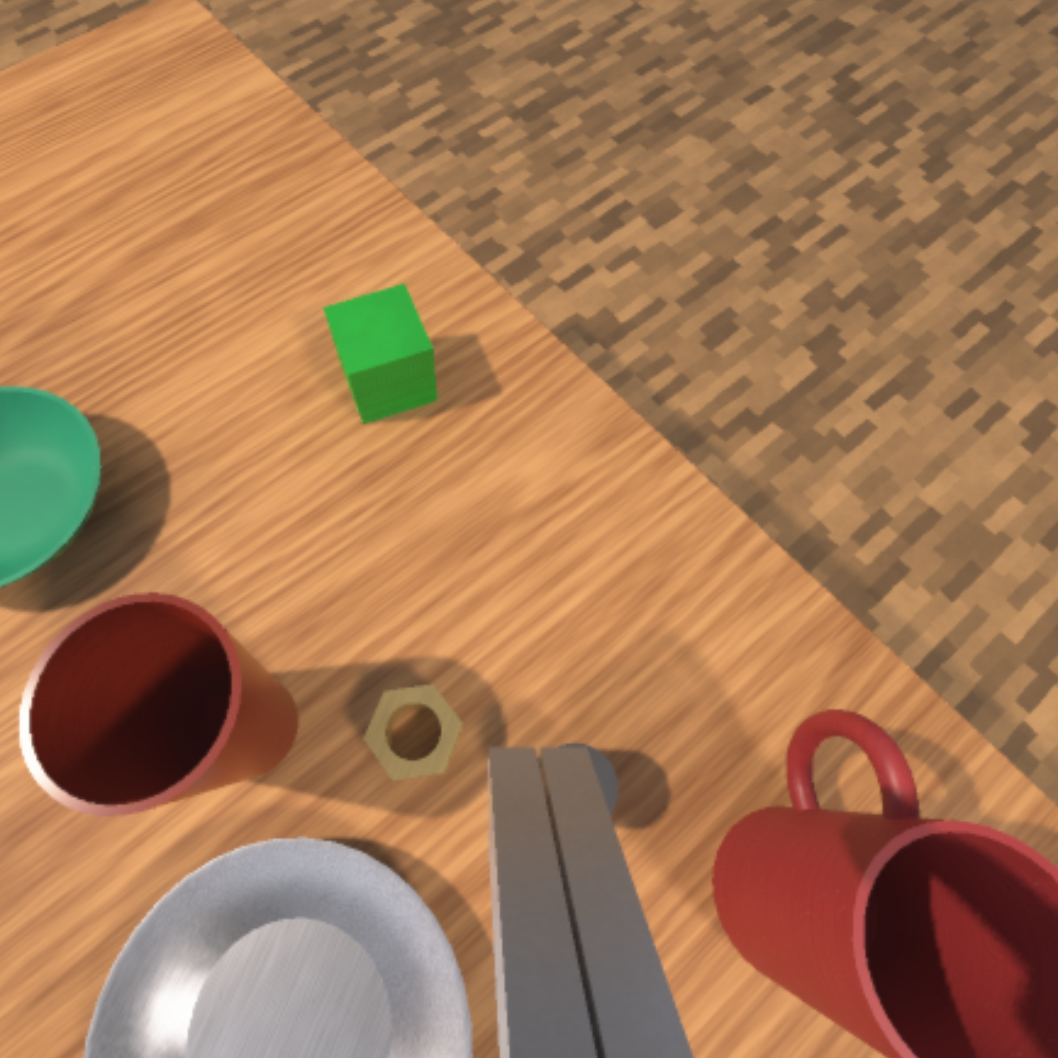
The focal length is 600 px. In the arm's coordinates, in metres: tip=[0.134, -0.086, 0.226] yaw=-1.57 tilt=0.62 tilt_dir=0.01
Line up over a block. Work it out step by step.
Block: at (383, 352)
Spot straight below the gripper: (491, 783)
Offset right in the image ≈ -0.052 m
Offset up in the image ≈ 0.206 m
Image right, in the arm's axes = (cos(yaw), sin(yaw)) = (cos(-1.57), sin(-1.57)) = (0.001, -1.000)
Image up, in the arm's axes = (-sin(yaw), cos(yaw)) = (1.000, 0.001)
Move = offset right * image right + offset up * image up = -0.052 * (0.001, -1.000) + 0.206 * (1.000, 0.001) = (0.206, 0.052) m
Target = tip + move = (0.134, -0.086) + (0.206, 0.052) = (0.340, -0.034) m
Length of the move = sqrt(0.206^2 + 0.052^2) = 0.212 m
Lined up already (within 0.02 m)? 0.212 >= 0.02, so no
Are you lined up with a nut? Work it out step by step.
Nut: at (391, 710)
Spot straight below the gripper: (491, 783)
Offset right in the image ≈ -0.045 m
Offset up in the image ≈ 0.031 m
Image right, in the arm's axes = (cos(yaw), sin(yaw)) = (cos(-1.57), sin(-1.57)) = (0.001, -1.000)
Image up, in the arm's axes = (-sin(yaw), cos(yaw)) = (1.000, 0.001)
Move = offset right * image right + offset up * image up = -0.045 * (0.001, -1.000) + 0.031 * (1.000, 0.001) = (0.031, 0.045) m
Target = tip + move = (0.134, -0.086) + (0.031, 0.045) = (0.165, -0.041) m
Length of the move = sqrt(0.031^2 + 0.045^2) = 0.055 m
Lined up (within 0.02 m)? 0.055 >= 0.02, so no
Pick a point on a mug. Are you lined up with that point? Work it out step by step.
Mug: at (934, 937)
Spot straight below the gripper: (491, 783)
Offset right in the image ≈ 0.163 m
Offset up in the image ≈ -0.053 m
Image right, in the arm's axes = (cos(yaw), sin(yaw)) = (cos(-1.57), sin(-1.57)) = (0.001, -1.000)
Image up, in the arm's axes = (-sin(yaw), cos(yaw)) = (1.000, 0.001)
Move = offset right * image right + offset up * image up = 0.163 * (0.001, -1.000) + (-0.053) * (1.000, 0.001) = (-0.053, -0.163) m
Target = tip + move = (0.134, -0.086) + (-0.053, -0.163) = (0.081, -0.249) m
Length of the move = sqrt((-0.053)^2 + (-0.163)^2) = 0.171 m
Lined up (within 0.02 m)? 0.171 >= 0.02, so no
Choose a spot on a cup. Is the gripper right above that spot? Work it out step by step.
Cup: at (149, 708)
Spot straight below the gripper: (491, 783)
Offset right in the image ≈ -0.141 m
Offset up in the image ≈ 0.030 m
Image right, in the arm's axes = (cos(yaw), sin(yaw)) = (cos(-1.57), sin(-1.57)) = (0.001, -1.000)
Image up, in the arm's axes = (-sin(yaw), cos(yaw)) = (1.000, 0.001)
Move = offset right * image right + offset up * image up = -0.141 * (0.001, -1.000) + 0.030 * (1.000, 0.001) = (0.030, 0.141) m
Target = tip + move = (0.134, -0.086) + (0.030, 0.141) = (0.164, 0.055) m
Length of the move = sqrt(0.030^2 + 0.141^2) = 0.144 m
Lined up (within 0.02 m)? 0.144 >= 0.02, so no
